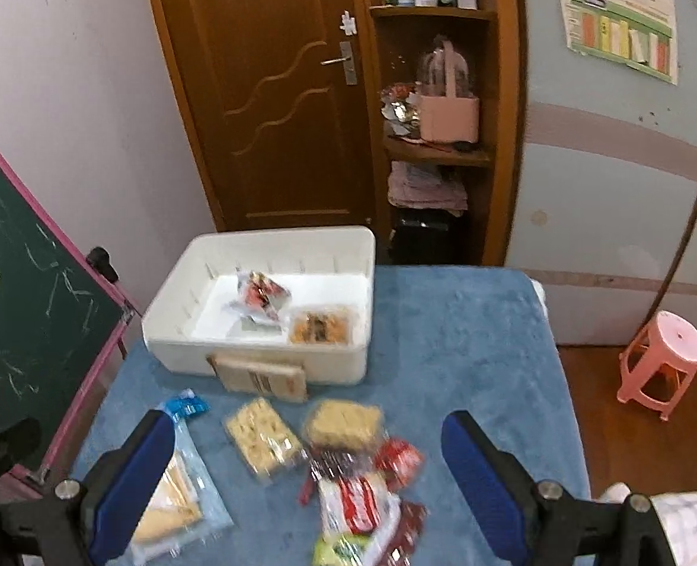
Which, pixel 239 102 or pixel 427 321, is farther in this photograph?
pixel 239 102

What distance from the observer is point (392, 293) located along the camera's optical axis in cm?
58.2

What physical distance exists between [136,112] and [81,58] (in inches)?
14.47

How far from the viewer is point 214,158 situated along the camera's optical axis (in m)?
1.633

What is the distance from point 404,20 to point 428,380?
1340mm

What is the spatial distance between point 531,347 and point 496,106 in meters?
0.624

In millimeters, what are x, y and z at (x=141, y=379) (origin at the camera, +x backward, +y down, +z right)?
(-478, 145, -316)

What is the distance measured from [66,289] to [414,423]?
780 millimetres

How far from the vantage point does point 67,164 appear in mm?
842

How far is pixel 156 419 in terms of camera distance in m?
0.094

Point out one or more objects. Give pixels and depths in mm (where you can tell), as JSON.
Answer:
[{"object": "pink stool", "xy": [662, 361]}, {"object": "red-and-white packet", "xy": [262, 293], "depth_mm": 530}, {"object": "white bin", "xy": [188, 346], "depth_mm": 427}, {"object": "brown box", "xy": [259, 376], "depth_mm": 426}, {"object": "red-and-white pack", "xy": [357, 503], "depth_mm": 315}, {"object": "cracker packet", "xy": [322, 327], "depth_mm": 486}]

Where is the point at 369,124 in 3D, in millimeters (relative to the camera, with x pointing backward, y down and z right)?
(-1466, -689, 104)

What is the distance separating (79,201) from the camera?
0.914 meters

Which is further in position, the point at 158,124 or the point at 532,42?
the point at 158,124

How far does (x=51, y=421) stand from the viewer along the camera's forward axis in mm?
530

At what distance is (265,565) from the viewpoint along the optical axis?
281mm

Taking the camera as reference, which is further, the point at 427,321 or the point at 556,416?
the point at 427,321

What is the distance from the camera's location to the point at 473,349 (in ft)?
1.584
